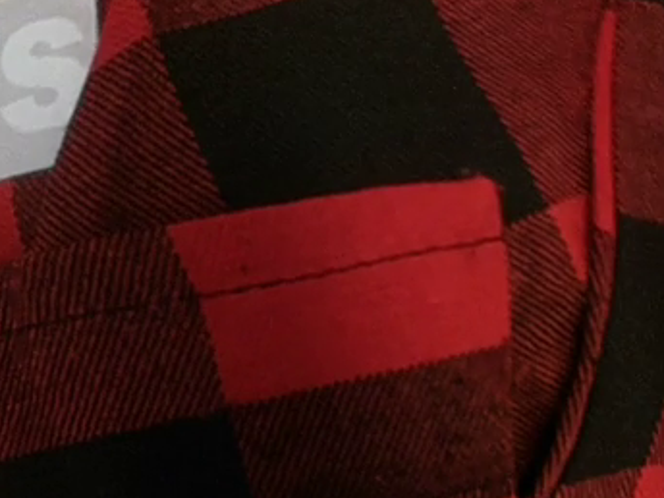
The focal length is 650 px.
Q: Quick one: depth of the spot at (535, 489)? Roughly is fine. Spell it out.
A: eighty-two millimetres
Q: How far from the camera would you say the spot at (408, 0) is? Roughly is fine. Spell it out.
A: eighty-eight millimetres
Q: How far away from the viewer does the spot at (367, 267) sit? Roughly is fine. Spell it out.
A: seventy-eight millimetres
